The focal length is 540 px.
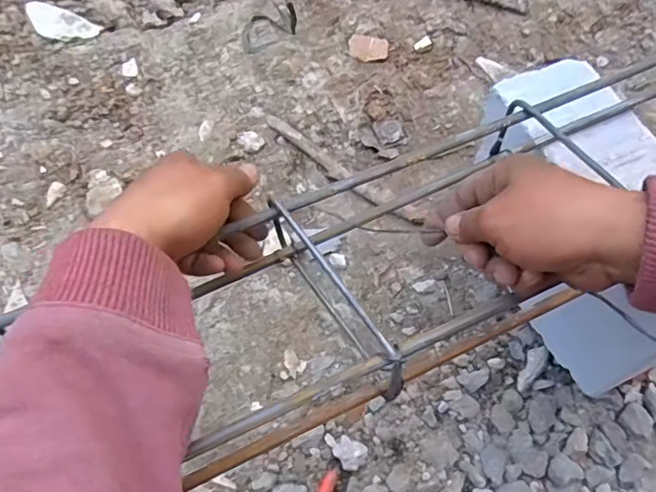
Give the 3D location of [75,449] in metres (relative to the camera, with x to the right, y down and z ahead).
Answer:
(-0.097, 0.078, 0.206)

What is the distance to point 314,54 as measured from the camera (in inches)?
29.82

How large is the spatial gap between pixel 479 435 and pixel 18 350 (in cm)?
45.2

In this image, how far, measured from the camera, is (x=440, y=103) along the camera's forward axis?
73.0cm

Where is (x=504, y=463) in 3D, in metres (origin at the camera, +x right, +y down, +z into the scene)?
(0.181, 0.221, 0.524)

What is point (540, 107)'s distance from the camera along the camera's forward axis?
388 millimetres

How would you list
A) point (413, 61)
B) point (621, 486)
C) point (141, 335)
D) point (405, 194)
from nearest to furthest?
point (141, 335) → point (621, 486) → point (405, 194) → point (413, 61)

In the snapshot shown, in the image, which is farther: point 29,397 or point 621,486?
point 621,486

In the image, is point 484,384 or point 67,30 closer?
point 484,384

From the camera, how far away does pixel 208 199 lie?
30.3 centimetres

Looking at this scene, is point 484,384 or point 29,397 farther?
point 484,384

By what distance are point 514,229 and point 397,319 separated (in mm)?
349

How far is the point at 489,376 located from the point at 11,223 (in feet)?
1.905

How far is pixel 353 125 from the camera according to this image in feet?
2.337

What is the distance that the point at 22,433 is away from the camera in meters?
0.208

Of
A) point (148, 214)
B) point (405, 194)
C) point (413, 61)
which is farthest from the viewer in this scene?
point (413, 61)

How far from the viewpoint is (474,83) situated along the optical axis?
74.2 centimetres

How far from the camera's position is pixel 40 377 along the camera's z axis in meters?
0.218

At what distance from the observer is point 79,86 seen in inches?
29.71

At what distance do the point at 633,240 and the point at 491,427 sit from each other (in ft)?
1.177

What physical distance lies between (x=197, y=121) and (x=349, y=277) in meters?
0.291

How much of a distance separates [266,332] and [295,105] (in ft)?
1.018

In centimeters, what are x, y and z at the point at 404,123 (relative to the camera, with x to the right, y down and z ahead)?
(10.1, -15.9, 71.5)
